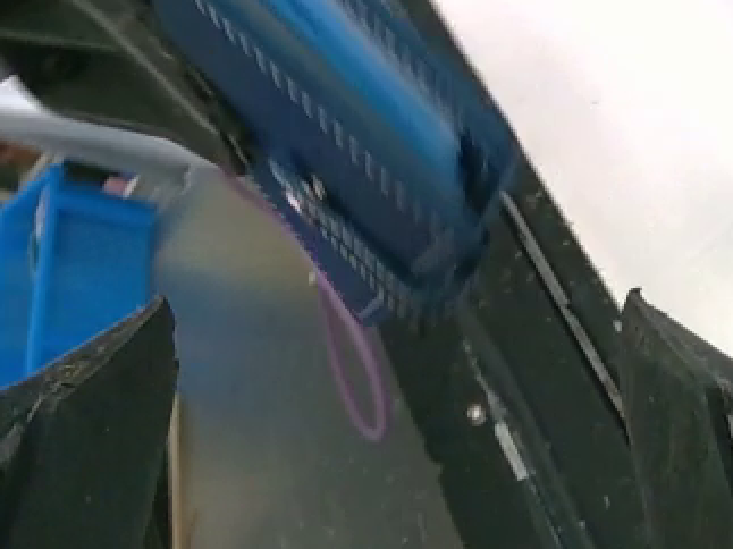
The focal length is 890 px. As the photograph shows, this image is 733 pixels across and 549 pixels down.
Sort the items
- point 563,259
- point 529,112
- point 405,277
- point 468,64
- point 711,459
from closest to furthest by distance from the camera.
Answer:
point 711,459 → point 405,277 → point 563,259 → point 529,112 → point 468,64

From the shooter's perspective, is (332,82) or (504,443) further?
(504,443)

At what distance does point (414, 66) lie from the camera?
0.374 ft

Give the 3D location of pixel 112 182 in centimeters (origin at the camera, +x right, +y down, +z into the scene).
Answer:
(-25.8, -9.5, 92.5)

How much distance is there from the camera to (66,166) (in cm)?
88.4

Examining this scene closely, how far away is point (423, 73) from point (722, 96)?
35.3 centimetres

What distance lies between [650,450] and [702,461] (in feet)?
0.081

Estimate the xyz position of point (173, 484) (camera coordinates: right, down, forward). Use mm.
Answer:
(-163, 178, 791)

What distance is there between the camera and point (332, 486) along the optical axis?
0.616 metres

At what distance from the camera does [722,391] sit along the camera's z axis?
0.100m

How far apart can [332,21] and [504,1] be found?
0.476 m

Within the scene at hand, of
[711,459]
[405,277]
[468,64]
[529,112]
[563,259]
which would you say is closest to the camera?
[711,459]

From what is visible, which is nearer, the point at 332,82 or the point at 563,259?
the point at 332,82

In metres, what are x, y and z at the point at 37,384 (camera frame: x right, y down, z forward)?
(-0.039, 0.013, 0.111)

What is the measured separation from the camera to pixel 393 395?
57.7 centimetres

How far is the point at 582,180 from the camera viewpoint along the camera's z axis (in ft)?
1.584

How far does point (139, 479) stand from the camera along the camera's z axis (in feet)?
0.425

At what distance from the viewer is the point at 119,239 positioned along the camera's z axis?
90.2 cm

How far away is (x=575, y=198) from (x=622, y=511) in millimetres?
166

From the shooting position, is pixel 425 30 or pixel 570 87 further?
pixel 425 30

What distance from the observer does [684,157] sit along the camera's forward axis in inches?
16.96

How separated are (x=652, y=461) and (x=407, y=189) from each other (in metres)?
0.051

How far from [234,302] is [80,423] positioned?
0.661 m
